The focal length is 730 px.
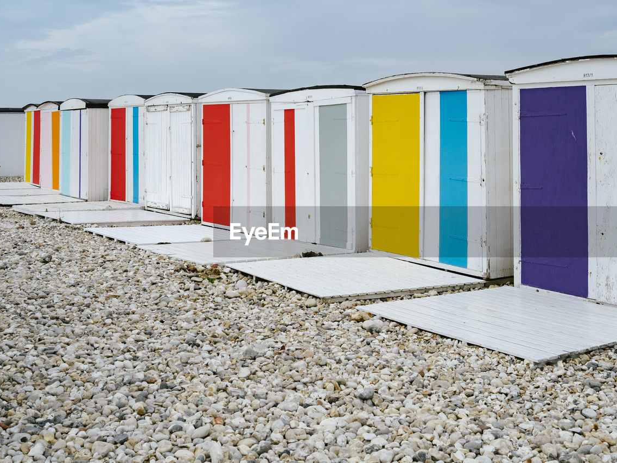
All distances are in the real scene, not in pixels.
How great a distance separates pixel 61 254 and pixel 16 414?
486 cm

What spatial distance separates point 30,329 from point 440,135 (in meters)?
4.21

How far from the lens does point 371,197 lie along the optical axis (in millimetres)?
8320

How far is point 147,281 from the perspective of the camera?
7.13m

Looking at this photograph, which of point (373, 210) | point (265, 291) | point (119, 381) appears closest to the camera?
point (119, 381)

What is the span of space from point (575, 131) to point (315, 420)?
357 centimetres

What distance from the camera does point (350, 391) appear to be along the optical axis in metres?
4.28

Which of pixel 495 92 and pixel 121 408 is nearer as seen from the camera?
pixel 121 408

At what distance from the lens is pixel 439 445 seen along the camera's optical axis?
11.6ft

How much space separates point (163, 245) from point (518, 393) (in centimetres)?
597

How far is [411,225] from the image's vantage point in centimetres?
776

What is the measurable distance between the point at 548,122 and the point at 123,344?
3.93 m

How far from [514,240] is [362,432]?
3.46 meters

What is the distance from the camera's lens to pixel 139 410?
398 cm

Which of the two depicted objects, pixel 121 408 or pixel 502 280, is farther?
pixel 502 280

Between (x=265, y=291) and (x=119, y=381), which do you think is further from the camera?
(x=265, y=291)

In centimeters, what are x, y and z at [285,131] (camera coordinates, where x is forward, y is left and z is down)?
(960, 30, -132)

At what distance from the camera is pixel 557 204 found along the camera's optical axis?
245 inches

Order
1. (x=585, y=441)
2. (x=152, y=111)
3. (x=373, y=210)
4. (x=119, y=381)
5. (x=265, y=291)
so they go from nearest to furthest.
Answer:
(x=585, y=441)
(x=119, y=381)
(x=265, y=291)
(x=373, y=210)
(x=152, y=111)

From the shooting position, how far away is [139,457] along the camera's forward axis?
3469 mm

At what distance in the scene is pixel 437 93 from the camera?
7289 mm

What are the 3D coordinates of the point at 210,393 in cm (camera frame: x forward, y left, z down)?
(424, 57, 94)

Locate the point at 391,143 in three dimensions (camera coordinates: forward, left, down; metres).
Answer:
(7.96, -0.91, -0.96)
